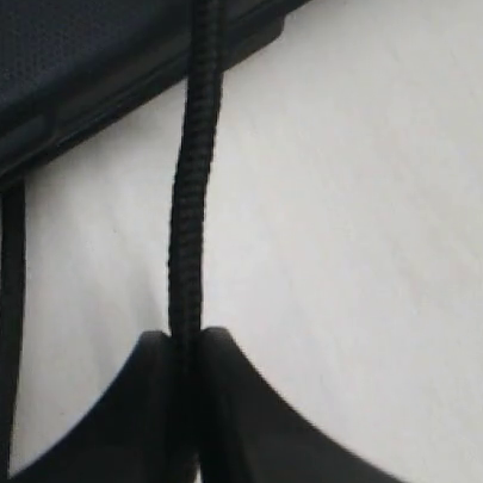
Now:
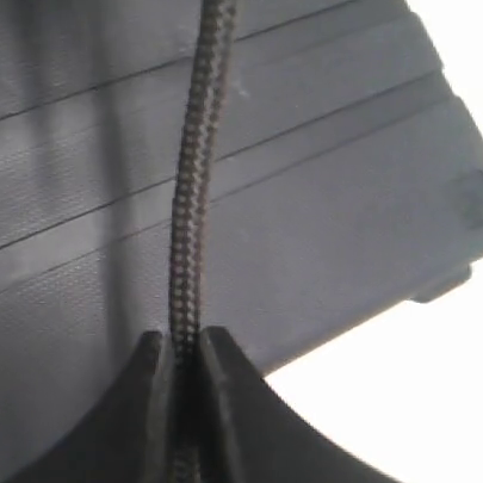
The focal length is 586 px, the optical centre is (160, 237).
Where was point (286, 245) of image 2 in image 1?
out of view
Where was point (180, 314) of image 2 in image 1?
moved
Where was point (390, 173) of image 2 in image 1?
out of view
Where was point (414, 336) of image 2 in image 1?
out of view
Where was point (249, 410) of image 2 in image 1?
on the gripper
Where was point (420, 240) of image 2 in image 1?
out of view
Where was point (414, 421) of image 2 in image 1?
out of view
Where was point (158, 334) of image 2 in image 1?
on the gripper
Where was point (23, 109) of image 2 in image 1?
out of view
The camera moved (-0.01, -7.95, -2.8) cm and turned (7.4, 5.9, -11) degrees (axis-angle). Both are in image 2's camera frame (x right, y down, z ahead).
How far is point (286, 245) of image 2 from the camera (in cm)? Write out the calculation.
Same point in image 1: out of view, so can't triangulate
Estimated depth ≈ 20.1 cm
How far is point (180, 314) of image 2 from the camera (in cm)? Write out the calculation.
Same point in image 1: it moved, so can't triangulate
Estimated depth ≈ 11.8 cm
